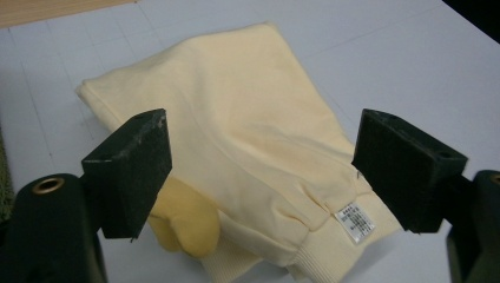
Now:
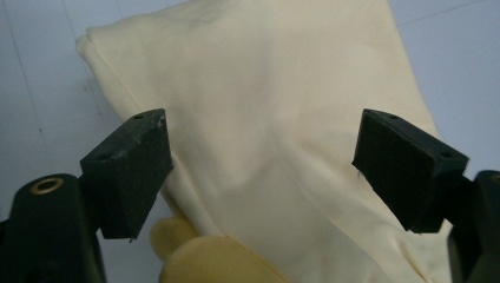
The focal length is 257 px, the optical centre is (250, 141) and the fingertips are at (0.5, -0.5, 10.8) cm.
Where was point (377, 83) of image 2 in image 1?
[287, 91]
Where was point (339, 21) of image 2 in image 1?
[252, 55]
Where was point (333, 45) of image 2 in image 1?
[250, 70]
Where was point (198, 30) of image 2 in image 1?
[154, 68]
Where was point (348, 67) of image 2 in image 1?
[263, 84]
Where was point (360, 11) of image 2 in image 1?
[266, 47]
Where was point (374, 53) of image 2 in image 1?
[281, 72]
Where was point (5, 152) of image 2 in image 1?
[25, 172]
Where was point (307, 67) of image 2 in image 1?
[232, 86]
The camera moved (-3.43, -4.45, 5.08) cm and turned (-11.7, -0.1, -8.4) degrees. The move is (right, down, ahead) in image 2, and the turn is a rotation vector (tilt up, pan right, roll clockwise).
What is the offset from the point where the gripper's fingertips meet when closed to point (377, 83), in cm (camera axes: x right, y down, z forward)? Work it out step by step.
Same point in image 1: (287, 91)
Lens distortion: small
With the camera's turn undone = (287, 91) rotated by (11.7, 0.1, 8.4) degrees = (301, 40)
Disparity in x = 301 − 377 = -76 px
Pixels from centre = 301 − 250 = 51 px
Depth = (focal length × move right − pixels from centre × move ahead) / disparity = (257 × (-3.43) − 51 × 5.08) / (-76) = (-881.51 − 259.08) / (-76) = -1140.59 / (-76) = 15.0 cm
Right of the camera = (x − centre x) × depth / focal length = (377 − 250) × 15.0 / 257 = 7.4 cm
Down from the camera = (y − centre y) × depth / focal length = (83 − 141) × 15.0 / 257 = -3.4 cm
Offset = (right, down, depth) − fingertips = (7.4, -3.4, 15.0) − (0.5, -0.5, 10.8) = (6.9, -2.9, 4.2) cm
Between the fingers? no
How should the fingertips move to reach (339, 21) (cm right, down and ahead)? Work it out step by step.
Same point in image 1: (252, 55)
Lens distortion: small
With the camera's turn undone = (252, 55) rotated by (11.7, 0.1, 8.4) degrees = (271, -7)
Disparity in x = 271 − 339 = -68 px
Pixels from centre = 271 − 250 = 21 px
Depth = (focal length × move right − pixels from centre × move ahead) / disparity = (257 × (-3.43) − 21 × 5.08) / (-68) = (-881.51 − 106.68) / (-68) = -988.19 / (-68) = 14.5 cm
Right of the camera = (x − centre x) × depth / focal length = (339 − 250) × 14.5 / 257 = 5.0 cm
Down from the camera = (y − centre y) × depth / focal length = (21 − 141) × 14.5 / 257 = -6.8 cm
Offset = (right, down, depth) − fingertips = (5.0, -6.8, 14.5) − (0.5, -0.5, 10.8) = (4.5, -6.3, 3.7) cm
Between the fingers? no
